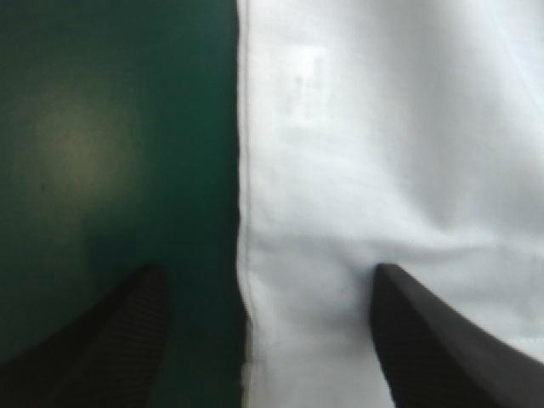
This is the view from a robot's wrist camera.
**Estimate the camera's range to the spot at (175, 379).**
12.9cm

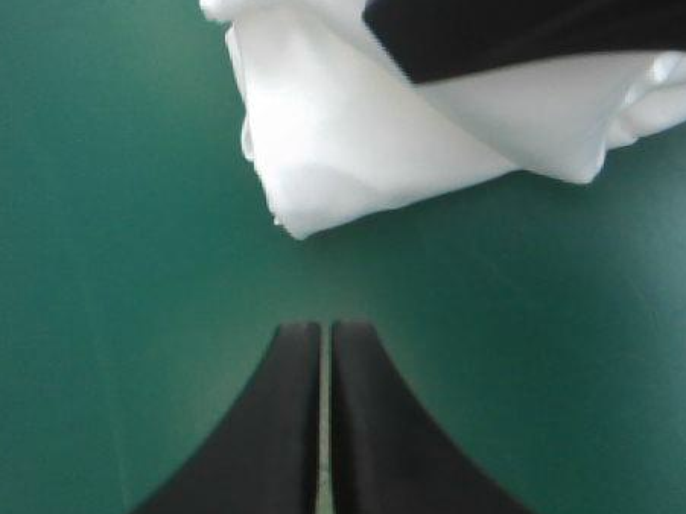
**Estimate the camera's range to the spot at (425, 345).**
32.7cm

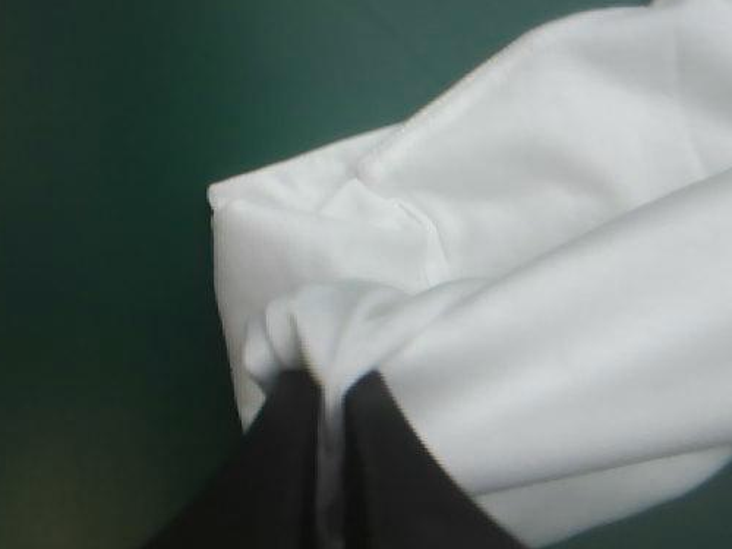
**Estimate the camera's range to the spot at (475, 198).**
20.6cm

